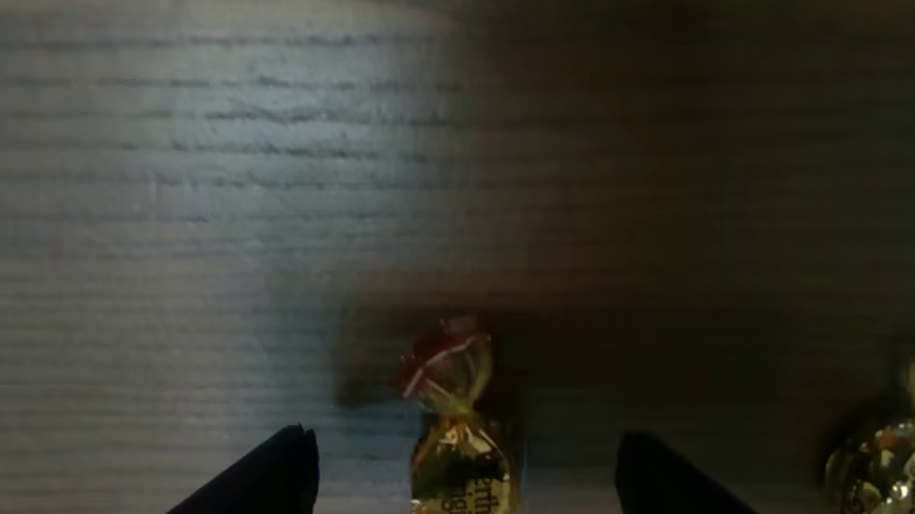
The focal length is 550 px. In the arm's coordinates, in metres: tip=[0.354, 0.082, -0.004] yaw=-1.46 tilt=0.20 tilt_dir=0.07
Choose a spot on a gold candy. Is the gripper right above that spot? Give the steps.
Gold candy: at (451, 457)
Going straight down, the gripper lands at: (476, 431)
Offset right in the picture ~ -0.005 m
Offset up in the picture ~ -0.005 m
Picture right, in the arm's axes = (cos(yaw), sin(yaw)) = (cos(-1.46), sin(-1.46)) = (0.111, -0.994)
Picture up, in the arm's axes = (-sin(yaw), cos(yaw)) = (0.994, 0.111)
Move = offset right * picture right + offset up * picture up = -0.005 * (0.111, -0.994) + (-0.005) * (0.994, 0.111) = (-0.006, 0.004) m
Goal = tip + move = (0.354, 0.082) + (-0.006, 0.004) = (0.348, 0.086) m
Distance to move = sqrt((-0.006)**2 + 0.004**2) = 0.007 m
Lined up (within 0.02 m)? 0.007 < 0.02, so yes
